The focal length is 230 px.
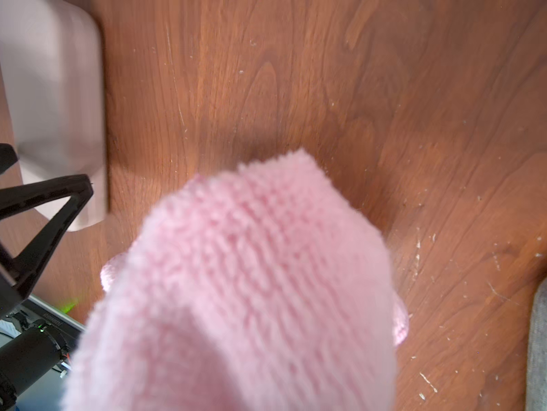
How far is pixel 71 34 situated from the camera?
0.524ft

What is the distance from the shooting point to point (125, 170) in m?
0.202

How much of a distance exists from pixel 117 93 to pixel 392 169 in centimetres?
20.3

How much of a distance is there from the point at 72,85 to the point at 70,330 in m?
0.322

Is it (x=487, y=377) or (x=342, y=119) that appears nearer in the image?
(x=342, y=119)

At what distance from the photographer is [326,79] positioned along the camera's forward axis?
0.418 feet

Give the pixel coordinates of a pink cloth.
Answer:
(262, 284)

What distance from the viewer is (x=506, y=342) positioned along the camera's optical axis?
0.140 meters

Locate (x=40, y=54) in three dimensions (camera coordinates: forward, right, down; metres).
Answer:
(0.163, -0.161, -0.097)

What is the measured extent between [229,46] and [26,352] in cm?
46.8

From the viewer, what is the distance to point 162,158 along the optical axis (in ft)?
0.605

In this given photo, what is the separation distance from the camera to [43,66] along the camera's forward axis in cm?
16.6

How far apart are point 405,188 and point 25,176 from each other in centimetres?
30.0

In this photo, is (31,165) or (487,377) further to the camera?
(31,165)

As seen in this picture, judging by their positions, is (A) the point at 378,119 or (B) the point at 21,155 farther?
(B) the point at 21,155

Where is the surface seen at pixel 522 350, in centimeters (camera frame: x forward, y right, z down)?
(13.8, 15.5, 8.4)

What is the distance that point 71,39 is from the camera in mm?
161

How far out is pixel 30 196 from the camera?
0.155m
